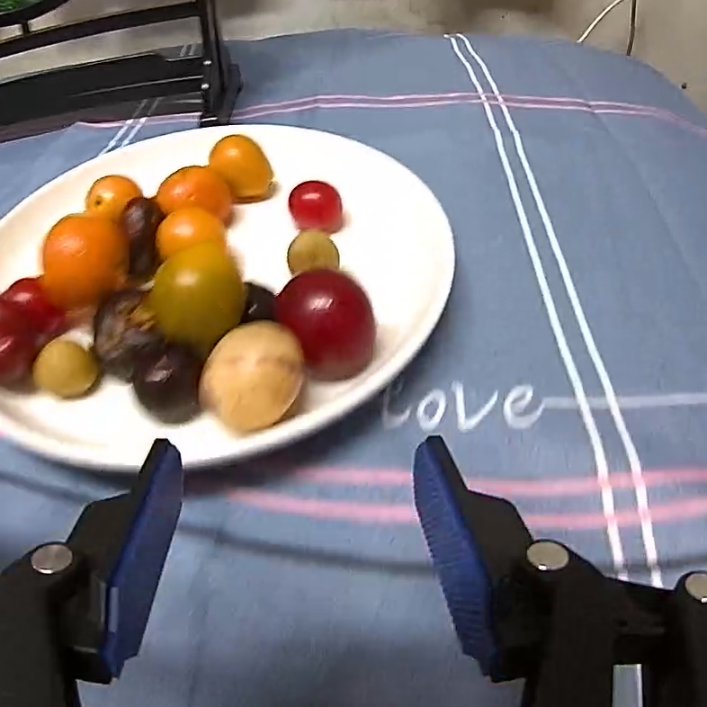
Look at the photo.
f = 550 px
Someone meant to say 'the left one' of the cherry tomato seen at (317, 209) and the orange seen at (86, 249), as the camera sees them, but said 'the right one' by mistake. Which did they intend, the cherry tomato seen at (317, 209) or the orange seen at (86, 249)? the orange
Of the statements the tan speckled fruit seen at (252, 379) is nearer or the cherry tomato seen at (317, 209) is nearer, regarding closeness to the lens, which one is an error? the cherry tomato is nearer
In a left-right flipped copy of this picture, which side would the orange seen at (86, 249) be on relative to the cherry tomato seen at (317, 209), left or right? right
